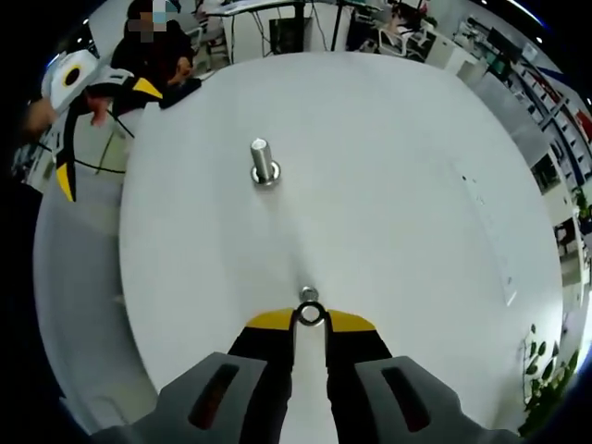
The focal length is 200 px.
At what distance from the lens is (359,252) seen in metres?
0.21

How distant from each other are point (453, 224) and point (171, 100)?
22.52 inches

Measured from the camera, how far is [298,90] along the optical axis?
302 mm

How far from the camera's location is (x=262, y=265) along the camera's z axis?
20.4 centimetres

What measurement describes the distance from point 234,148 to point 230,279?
0.18 m

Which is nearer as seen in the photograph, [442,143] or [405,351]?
[405,351]

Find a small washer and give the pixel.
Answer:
[312,314]

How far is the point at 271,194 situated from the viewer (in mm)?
230

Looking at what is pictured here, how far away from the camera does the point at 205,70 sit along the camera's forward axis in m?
0.34

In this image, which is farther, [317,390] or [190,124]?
[190,124]

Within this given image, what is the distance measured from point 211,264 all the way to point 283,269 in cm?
8.2

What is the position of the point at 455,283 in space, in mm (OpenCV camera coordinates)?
(209, 77, 200)

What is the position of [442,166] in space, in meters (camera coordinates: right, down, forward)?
(0.237, -0.102, 0.260)

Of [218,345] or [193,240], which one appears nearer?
[218,345]

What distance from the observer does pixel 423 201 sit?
236 millimetres

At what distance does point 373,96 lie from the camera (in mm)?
308

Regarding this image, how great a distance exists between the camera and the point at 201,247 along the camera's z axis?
0.21 meters

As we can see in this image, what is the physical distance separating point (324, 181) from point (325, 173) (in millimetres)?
13
